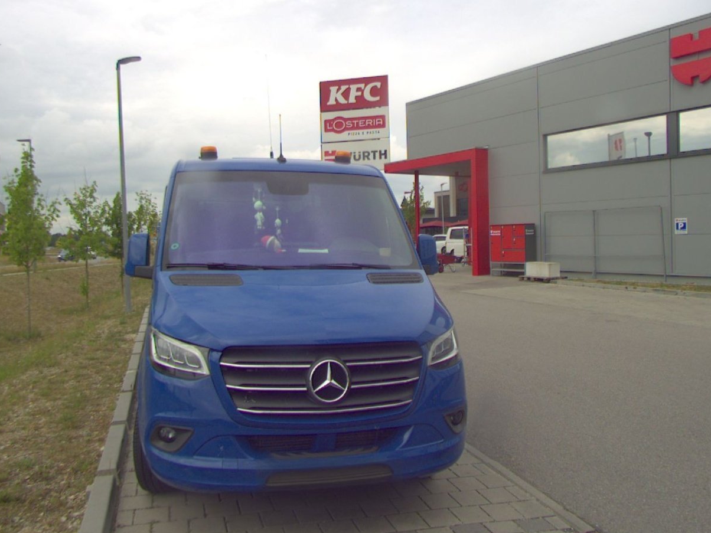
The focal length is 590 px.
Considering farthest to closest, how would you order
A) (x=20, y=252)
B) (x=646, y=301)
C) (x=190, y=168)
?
(x=20, y=252) > (x=646, y=301) > (x=190, y=168)

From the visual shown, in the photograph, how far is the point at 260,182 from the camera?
4.30m

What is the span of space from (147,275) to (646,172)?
16.1 meters

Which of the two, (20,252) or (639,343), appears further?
(20,252)

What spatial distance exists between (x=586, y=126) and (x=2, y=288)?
23.7 m

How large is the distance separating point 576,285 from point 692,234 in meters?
3.28

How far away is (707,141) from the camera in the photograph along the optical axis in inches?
613

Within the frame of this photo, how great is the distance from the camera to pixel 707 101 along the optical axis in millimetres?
15514

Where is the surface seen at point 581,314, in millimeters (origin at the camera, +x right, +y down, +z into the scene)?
(4009, 809, 10859)

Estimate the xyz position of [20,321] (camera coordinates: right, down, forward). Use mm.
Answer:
(-12483, 1996, 20978)

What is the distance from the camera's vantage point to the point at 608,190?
17704 mm

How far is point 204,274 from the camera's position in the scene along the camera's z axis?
3460 mm

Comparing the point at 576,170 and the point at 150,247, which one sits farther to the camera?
the point at 576,170

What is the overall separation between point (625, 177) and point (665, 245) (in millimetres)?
2149

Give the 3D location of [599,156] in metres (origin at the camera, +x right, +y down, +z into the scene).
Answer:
(7.19, -3.17, 17.93)

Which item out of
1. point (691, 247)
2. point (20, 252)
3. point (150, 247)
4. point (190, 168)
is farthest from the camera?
point (20, 252)

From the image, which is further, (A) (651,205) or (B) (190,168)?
(A) (651,205)

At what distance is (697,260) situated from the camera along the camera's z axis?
1594 cm

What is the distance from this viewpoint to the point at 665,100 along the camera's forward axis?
1626 centimetres

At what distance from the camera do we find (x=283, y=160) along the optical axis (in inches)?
177

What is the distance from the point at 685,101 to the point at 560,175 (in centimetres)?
394

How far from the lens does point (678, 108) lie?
16.1m

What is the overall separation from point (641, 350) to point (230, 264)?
6030mm
